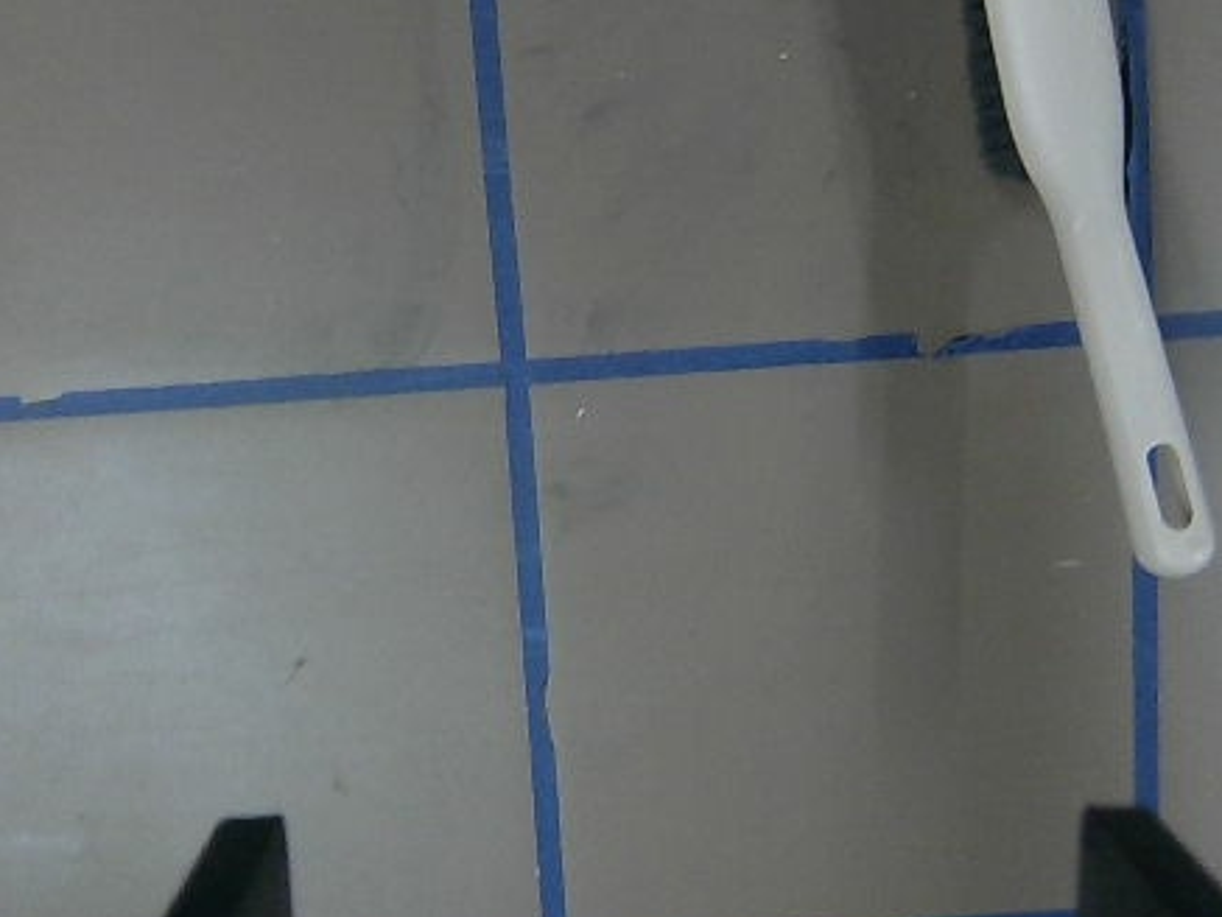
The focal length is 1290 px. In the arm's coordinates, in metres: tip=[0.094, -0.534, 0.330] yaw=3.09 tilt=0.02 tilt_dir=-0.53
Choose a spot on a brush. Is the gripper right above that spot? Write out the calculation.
Brush: at (1069, 68)
Where the gripper would land: (634, 450)
Error right in the image ≈ 0.143 m
Error up in the image ≈ 0.134 m
Image right, in the arm's axes = (cos(yaw), sin(yaw)) = (cos(3.09), sin(3.09)) = (-0.999, 0.052)
Image up, in the arm's axes = (-sin(yaw), cos(yaw)) = (-0.052, -0.999)
Move = error right · image right + error up · image up = 0.143 · (-0.999, 0.052) + 0.134 · (-0.052, -0.999) = (-0.150, -0.126) m
Target = tip + move = (0.094, -0.534) + (-0.150, -0.126) = (-0.056, -0.660) m
Distance to move = √((-0.150)² + (-0.126)²) = 0.196 m
Lined up (within 0.02 m)? 0.196 ≥ 0.02, so no
